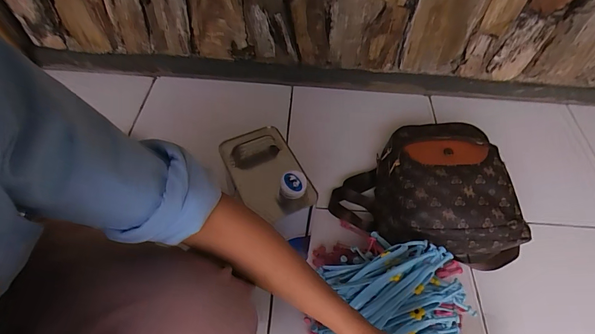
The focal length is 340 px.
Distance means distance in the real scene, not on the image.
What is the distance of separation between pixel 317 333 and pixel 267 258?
0.324m

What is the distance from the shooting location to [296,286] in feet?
1.086

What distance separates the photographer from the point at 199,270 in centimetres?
29.1

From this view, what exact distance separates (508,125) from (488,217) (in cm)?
48.6

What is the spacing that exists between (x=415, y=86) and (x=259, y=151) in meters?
0.602

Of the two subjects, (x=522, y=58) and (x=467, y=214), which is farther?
(x=522, y=58)

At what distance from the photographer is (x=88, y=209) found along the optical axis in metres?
0.241

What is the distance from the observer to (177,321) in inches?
10.22

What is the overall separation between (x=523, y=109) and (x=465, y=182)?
19.38 inches

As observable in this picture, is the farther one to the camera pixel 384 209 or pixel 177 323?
pixel 384 209

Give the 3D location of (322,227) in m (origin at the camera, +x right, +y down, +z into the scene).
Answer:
(0.056, 0.135, 0.747)

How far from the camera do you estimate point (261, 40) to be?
0.865 m

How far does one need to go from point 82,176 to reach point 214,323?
0.146m

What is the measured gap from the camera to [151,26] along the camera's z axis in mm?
845

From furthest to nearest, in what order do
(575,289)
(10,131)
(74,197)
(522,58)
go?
(522,58) > (575,289) > (74,197) > (10,131)

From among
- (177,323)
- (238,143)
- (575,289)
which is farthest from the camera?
(575,289)

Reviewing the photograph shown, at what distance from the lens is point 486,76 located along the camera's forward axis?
0.917m

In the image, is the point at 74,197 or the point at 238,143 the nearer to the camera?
the point at 74,197

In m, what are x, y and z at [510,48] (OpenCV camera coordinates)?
(0.535, -0.299, 0.848)

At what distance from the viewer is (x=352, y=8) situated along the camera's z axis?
794 millimetres

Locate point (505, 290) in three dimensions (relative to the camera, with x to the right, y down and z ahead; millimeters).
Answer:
(407, 242, 661)

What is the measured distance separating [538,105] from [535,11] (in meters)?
0.270

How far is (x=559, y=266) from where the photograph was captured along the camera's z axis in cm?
69.0
